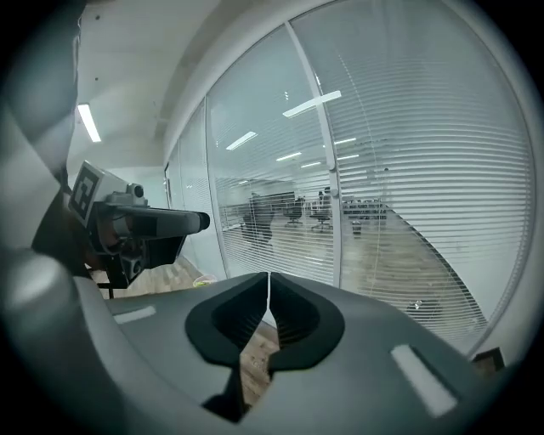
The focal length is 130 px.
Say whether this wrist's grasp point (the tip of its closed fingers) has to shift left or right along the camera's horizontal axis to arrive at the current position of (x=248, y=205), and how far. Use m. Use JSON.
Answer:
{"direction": "left", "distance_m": 0.135}

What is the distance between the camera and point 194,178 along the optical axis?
1.15 m

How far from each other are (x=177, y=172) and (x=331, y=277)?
7.193 feet

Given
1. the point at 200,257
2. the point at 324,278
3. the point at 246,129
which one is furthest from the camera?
the point at 200,257

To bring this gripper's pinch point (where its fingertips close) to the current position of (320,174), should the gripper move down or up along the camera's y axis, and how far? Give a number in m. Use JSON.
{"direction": "up", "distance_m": 0.209}

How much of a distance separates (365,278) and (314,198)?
0.38m

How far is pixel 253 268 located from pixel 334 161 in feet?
2.37

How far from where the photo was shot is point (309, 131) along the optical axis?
460mm

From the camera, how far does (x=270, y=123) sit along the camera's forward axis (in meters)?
0.56

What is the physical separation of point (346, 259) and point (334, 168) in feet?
1.17

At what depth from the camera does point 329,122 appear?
0.41m

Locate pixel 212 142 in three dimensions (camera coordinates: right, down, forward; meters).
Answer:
(-0.485, -0.574, 0.882)

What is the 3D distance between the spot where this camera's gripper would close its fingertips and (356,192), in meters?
0.46

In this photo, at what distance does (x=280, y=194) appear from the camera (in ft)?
1.93

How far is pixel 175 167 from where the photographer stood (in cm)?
165.7

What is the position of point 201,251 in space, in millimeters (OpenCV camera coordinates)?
(-768, 398, 1250)

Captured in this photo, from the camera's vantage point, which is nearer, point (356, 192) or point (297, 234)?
point (356, 192)

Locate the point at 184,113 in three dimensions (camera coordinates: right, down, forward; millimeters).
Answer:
(-1234, -1416, 1300)

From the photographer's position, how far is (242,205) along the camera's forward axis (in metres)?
0.75

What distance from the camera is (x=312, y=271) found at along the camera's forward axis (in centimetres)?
54.2

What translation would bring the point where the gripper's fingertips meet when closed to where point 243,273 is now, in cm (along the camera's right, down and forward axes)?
(-20.2, 35.5, 73.6)

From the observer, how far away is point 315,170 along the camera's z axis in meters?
0.48

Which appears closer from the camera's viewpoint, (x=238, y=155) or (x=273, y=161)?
(x=273, y=161)

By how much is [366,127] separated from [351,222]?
354 millimetres

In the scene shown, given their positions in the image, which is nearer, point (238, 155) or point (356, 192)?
point (356, 192)

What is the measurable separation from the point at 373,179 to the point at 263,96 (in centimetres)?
67.8

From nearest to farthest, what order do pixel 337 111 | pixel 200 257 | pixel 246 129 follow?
pixel 337 111
pixel 246 129
pixel 200 257
